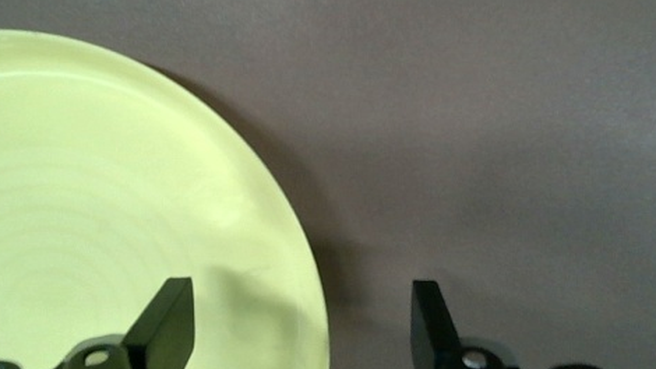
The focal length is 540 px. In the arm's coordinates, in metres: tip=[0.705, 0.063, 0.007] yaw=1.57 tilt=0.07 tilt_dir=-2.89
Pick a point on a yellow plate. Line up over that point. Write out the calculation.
Yellow plate: at (64, 181)
Spot straight below the gripper: (307, 306)
Gap right in the picture ≈ -0.075 m
Gap up in the picture ≈ 0.038 m
Picture right, in the arm's axes = (cos(yaw), sin(yaw)) = (cos(1.57), sin(1.57)) = (0.001, 1.000)
Picture up, in the arm's axes = (-sin(yaw), cos(yaw)) = (-1.000, 0.001)
Move = gap right × picture right + gap up × picture up = -0.075 × (0.001, 1.000) + 0.038 × (-1.000, 0.001) = (-0.038, -0.075) m
New position = tip + move = (0.705, 0.063) + (-0.038, -0.075) = (0.667, -0.012) m
Distance to move = √((-0.038)² + (-0.075)²) = 0.084 m
Lined up before the move (within 0.02 m)? 0.084 ≥ 0.02, so no
